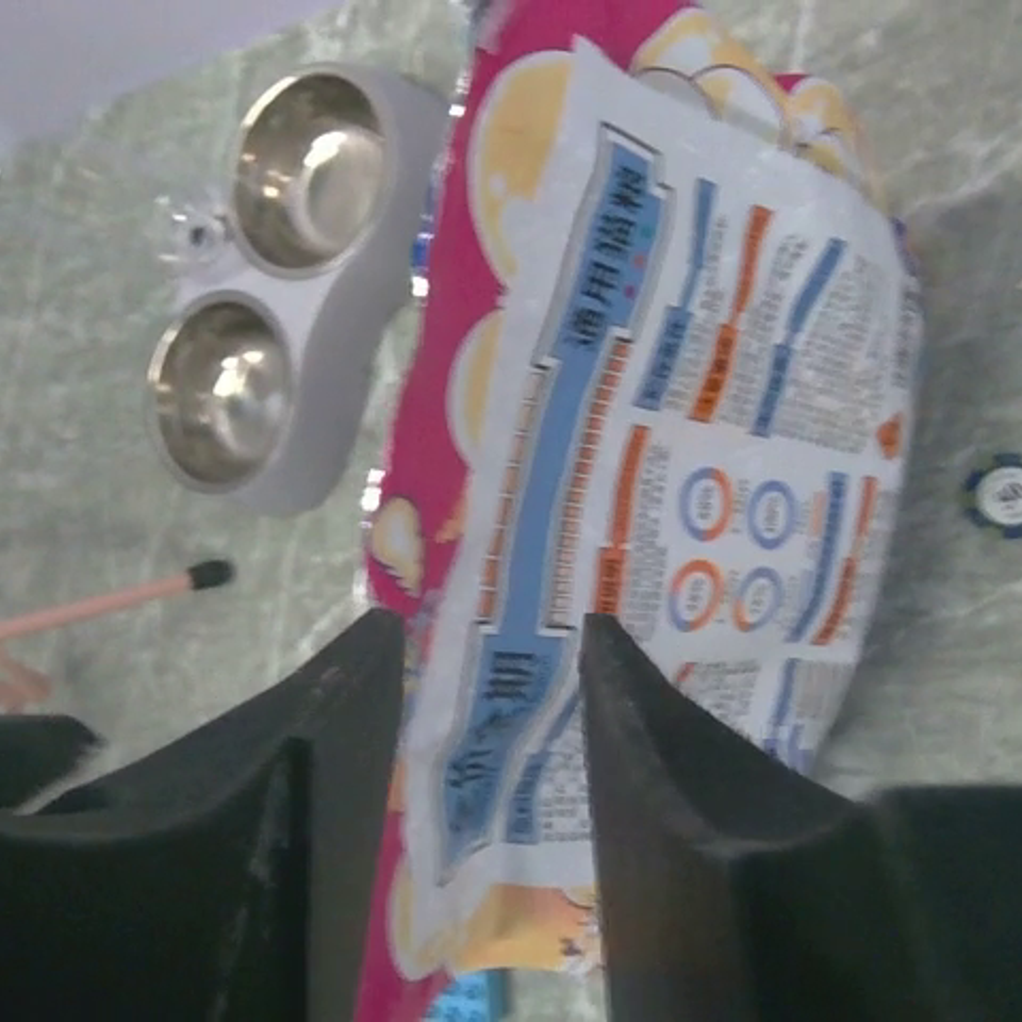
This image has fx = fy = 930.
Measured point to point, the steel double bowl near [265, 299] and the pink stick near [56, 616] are 25.8cm apart.
